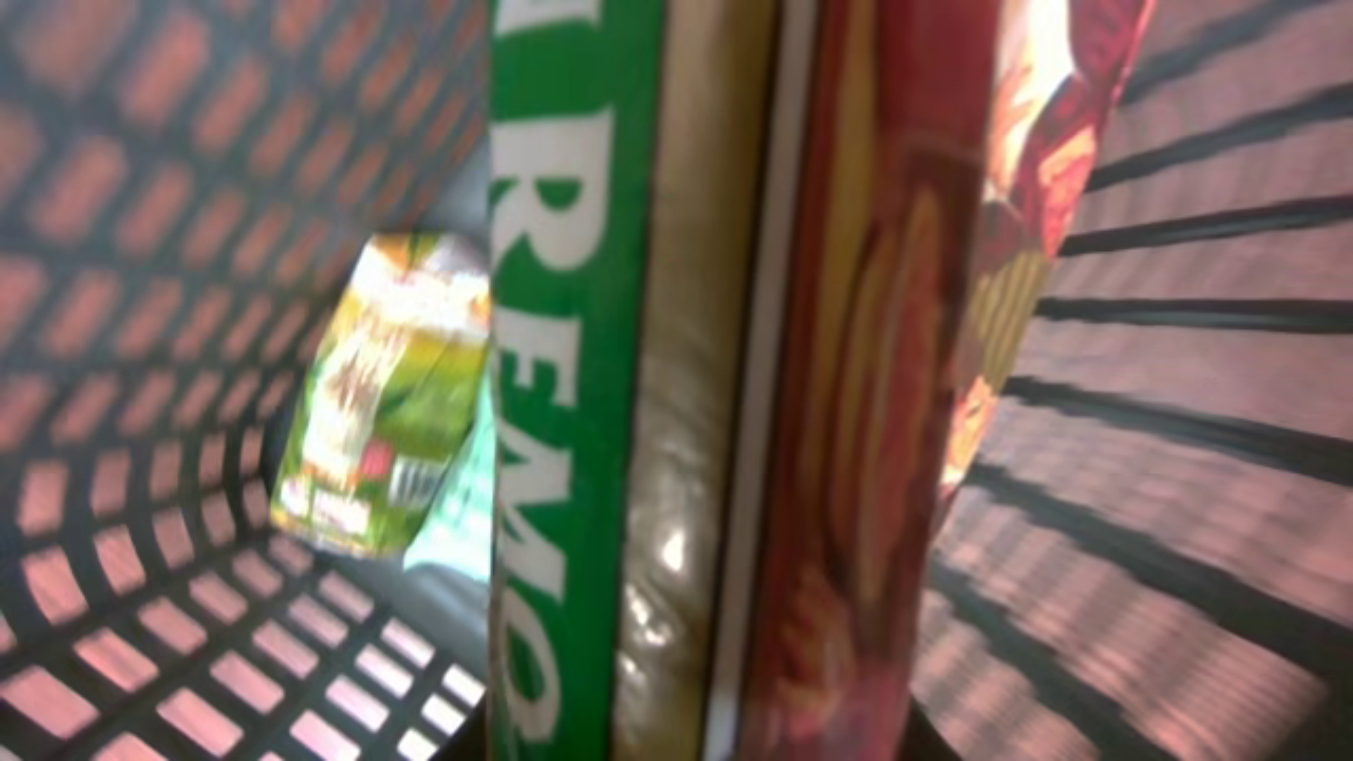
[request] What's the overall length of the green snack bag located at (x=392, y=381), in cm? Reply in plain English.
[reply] Best guess, 14.3 cm.
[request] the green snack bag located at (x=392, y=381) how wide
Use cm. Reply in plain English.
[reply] Roughly 7.0 cm.
